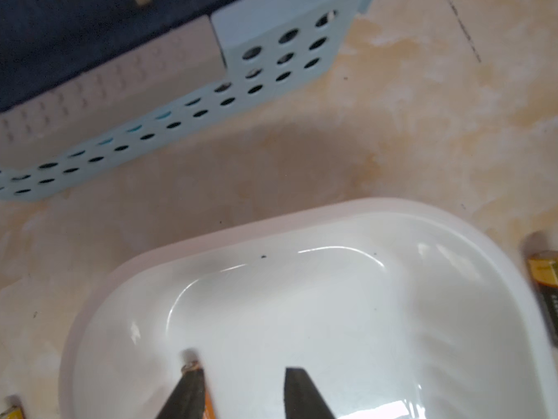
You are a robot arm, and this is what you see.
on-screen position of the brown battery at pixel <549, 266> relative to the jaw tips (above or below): Above.
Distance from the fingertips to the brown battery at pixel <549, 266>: 16 cm.
